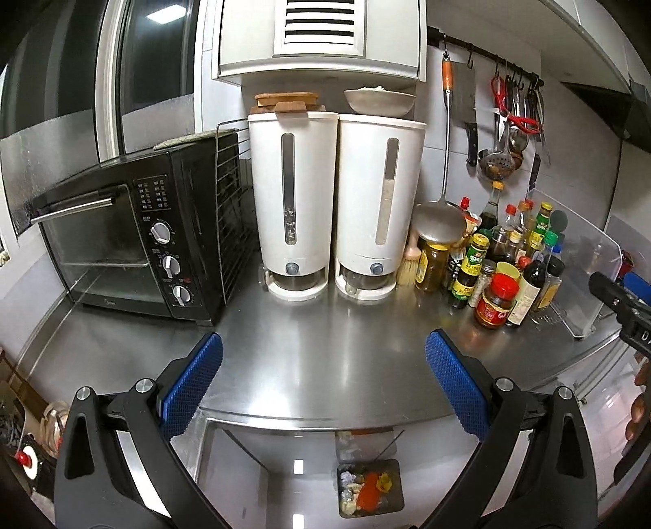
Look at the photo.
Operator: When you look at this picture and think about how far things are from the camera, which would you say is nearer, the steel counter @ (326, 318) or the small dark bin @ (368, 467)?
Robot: The steel counter.
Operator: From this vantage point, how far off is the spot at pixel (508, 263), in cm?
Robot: 54.1 cm.
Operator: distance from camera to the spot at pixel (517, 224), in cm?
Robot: 55.0 cm.
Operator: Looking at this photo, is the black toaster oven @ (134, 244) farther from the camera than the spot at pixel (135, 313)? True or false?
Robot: False.
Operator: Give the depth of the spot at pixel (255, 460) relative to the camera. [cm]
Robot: 59.1 cm.
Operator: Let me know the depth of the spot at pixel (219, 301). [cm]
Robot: 50.6 cm.
